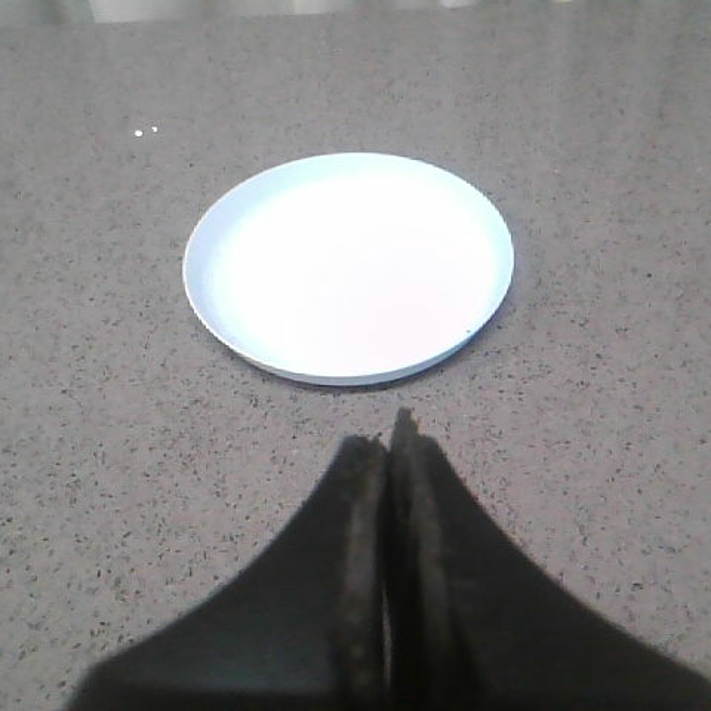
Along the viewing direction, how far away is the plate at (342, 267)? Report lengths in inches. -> 16.9 in
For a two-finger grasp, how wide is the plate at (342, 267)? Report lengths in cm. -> 18.1 cm
